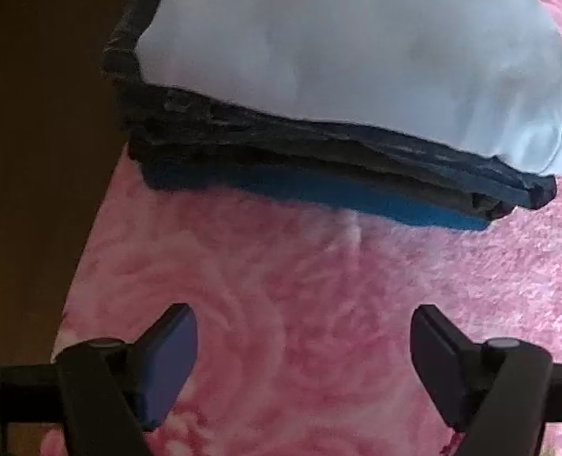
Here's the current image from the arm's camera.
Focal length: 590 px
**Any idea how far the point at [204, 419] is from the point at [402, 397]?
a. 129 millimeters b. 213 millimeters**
a

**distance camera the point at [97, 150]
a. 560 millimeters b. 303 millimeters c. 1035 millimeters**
c

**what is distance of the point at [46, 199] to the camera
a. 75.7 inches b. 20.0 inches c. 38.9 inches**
c

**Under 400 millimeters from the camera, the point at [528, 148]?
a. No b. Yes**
b

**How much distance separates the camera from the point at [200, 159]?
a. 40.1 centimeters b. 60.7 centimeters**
a

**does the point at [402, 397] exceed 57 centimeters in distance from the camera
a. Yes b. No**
b

